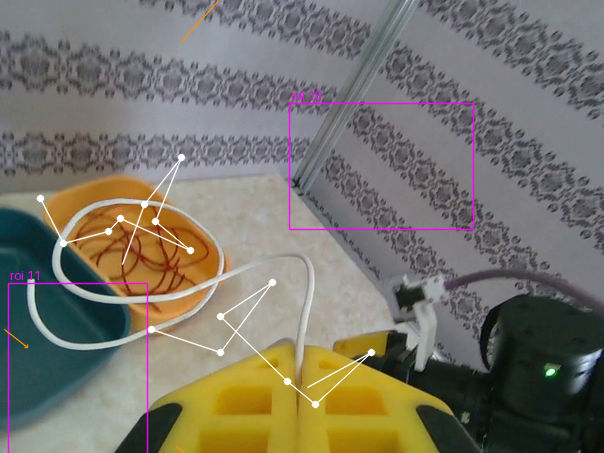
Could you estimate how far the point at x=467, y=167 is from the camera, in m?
0.676 metres

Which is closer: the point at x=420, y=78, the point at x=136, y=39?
the point at x=136, y=39

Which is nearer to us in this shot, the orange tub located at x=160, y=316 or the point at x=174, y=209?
the orange tub located at x=160, y=316

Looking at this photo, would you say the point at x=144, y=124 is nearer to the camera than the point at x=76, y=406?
no

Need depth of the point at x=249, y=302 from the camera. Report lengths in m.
0.594 metres

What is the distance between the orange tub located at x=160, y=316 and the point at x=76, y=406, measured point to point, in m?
0.123 metres

